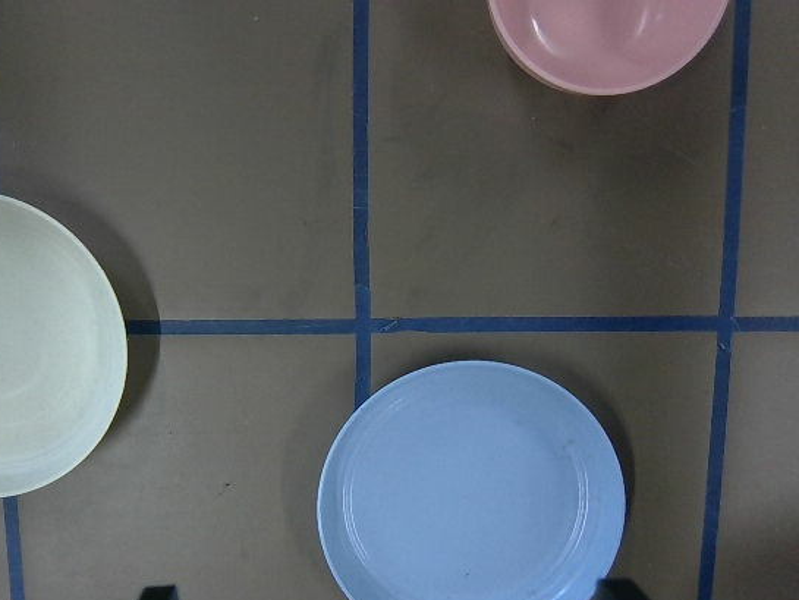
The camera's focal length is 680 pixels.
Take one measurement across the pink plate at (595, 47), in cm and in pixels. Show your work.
True size ≈ 10.7 cm
Edge pixels: (506, 47), (701, 47)
Apparent size = 701 − 506 = 195 px
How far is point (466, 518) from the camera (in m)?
0.47
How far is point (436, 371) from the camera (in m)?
0.44
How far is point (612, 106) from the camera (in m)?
0.43
